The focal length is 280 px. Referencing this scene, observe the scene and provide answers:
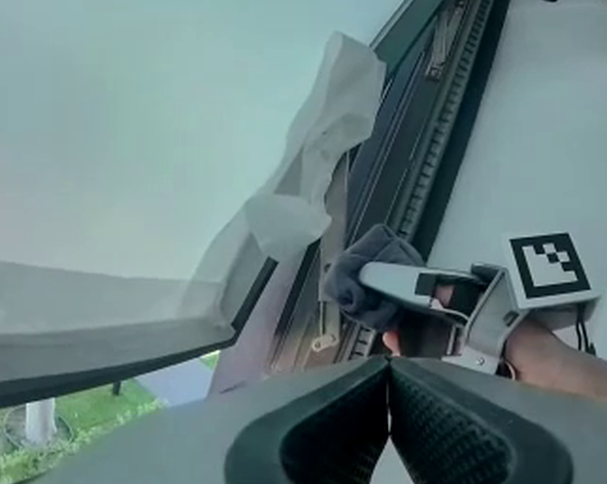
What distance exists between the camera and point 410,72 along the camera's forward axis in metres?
0.349

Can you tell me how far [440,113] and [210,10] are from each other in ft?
0.921

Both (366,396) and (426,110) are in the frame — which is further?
(426,110)

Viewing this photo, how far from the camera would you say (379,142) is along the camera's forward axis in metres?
0.360

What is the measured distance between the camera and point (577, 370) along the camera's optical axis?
5.03 inches

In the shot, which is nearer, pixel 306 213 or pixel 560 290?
pixel 560 290

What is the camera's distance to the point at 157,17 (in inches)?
6.15

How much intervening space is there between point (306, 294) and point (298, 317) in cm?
3.4

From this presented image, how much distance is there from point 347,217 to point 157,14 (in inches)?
11.20

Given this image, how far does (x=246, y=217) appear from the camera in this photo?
311 mm

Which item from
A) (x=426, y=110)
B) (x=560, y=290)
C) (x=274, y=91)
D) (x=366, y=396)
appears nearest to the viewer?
(x=366, y=396)

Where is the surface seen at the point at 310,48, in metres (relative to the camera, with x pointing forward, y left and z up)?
(0.273, 0.003, 0.209)

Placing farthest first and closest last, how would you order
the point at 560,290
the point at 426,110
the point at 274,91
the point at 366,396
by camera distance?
the point at 426,110 → the point at 274,91 → the point at 560,290 → the point at 366,396

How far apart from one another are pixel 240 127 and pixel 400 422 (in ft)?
0.873

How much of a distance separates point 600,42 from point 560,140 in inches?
9.92

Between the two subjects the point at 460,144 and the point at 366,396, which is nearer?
the point at 366,396

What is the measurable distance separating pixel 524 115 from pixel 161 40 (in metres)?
0.438

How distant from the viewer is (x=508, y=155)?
30.9cm

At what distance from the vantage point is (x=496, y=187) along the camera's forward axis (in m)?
0.312

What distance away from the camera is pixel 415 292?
0.675ft

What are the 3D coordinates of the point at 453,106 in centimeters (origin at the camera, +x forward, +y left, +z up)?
(31.0, -18.9, 18.0)

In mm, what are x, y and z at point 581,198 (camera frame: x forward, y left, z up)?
(255, -358, 52)

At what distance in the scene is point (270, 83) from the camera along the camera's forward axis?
0.264m
